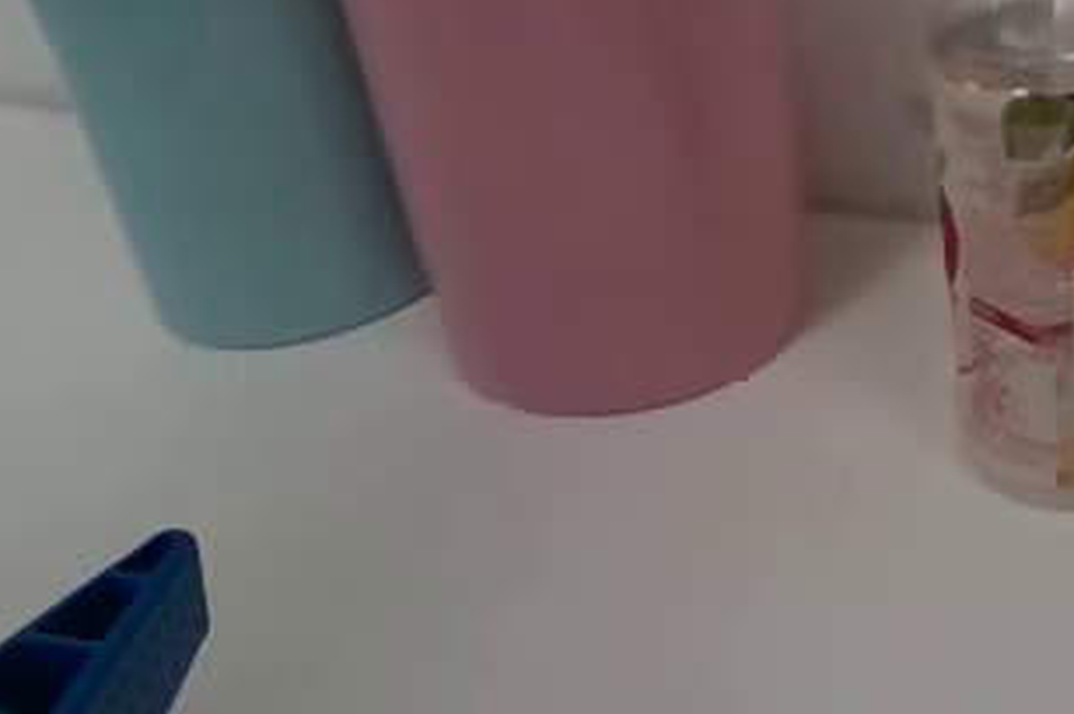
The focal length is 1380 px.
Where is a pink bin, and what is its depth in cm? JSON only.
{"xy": [564, 12], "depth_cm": 42.7}
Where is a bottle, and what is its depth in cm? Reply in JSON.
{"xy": [1051, 54], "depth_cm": 35.8}
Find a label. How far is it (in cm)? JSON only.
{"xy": [1051, 239], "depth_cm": 37.7}
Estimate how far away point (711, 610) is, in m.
0.401
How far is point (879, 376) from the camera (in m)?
0.494
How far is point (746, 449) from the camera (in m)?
0.467
